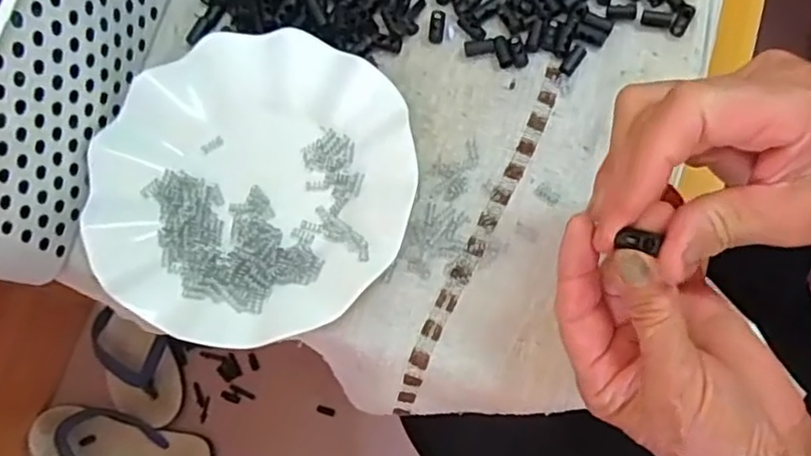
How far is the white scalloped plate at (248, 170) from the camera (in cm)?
38.0
